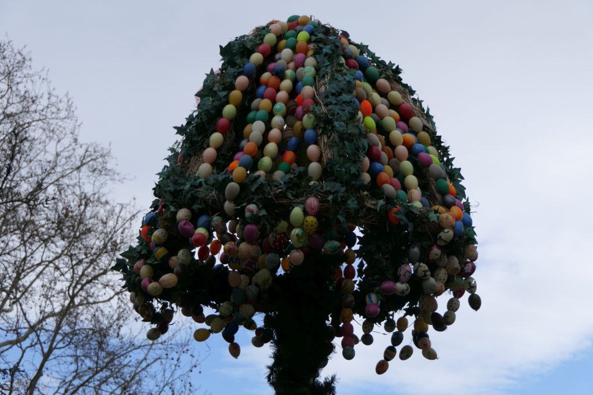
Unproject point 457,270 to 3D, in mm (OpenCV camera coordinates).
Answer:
(1572, 719, 7469)

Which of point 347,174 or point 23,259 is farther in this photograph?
point 23,259

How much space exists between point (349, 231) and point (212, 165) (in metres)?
1.65

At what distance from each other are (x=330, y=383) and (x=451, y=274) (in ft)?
5.25

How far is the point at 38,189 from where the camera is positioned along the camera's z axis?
1270 centimetres

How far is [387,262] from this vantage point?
7.52 metres

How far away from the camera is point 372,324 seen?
27.1 ft

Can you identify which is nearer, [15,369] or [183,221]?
[183,221]

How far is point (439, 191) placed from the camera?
770 centimetres

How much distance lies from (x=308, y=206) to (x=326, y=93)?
4.30 ft

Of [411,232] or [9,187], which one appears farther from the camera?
[9,187]

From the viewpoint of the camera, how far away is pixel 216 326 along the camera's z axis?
7.73 metres

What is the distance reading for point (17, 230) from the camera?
493 inches

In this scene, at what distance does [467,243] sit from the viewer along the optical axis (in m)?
7.58

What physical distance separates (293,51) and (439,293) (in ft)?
9.72

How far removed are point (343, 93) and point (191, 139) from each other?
165cm

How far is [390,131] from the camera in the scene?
7891mm

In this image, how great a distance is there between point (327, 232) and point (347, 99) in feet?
4.25

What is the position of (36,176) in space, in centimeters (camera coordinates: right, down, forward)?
(-444, -36, 1304)

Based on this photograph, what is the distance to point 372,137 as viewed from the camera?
290 inches

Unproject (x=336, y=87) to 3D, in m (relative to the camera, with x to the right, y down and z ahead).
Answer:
(0.39, -1.07, 7.37)
